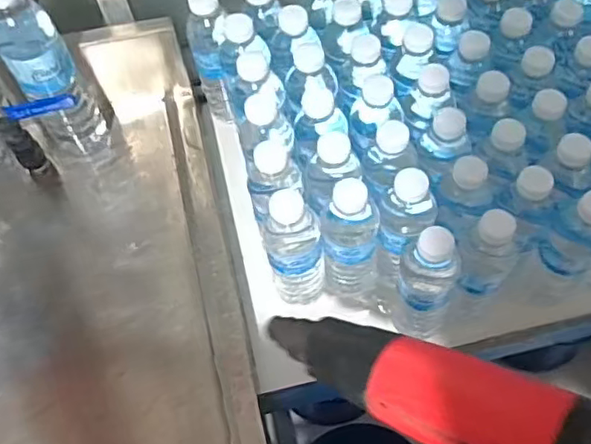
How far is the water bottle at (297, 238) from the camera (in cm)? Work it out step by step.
Edge pixels: (285, 188), (301, 304)
Actual size ~ 11.8 cm
Size in the image = sqrt((301 - 285)**2 + (304 - 188)**2) = 117 px
Focal length ~ 590 px
Distance = focal length * actual size / size in the image = 590 * 11.8 / 117 = 59.5 cm
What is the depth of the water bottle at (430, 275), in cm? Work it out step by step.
Edge pixels: (439, 225), (413, 336)
Actual size ~ 11.1 cm
Size in the image = sqrt((439 - 413)**2 + (336 - 225)**2) = 114 px
Distance = focal length * actual size / size in the image = 590 * 11.1 / 114 = 57.4 cm
